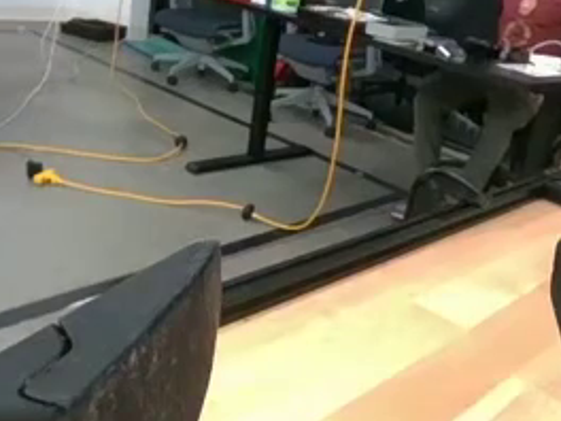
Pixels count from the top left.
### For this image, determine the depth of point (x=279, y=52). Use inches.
119.8 inches.

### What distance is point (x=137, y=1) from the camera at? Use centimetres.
456.3 centimetres.

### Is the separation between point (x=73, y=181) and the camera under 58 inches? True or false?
False.

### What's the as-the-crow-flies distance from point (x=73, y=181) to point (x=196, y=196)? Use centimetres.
45.7 centimetres.

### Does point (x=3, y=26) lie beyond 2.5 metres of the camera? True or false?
True.

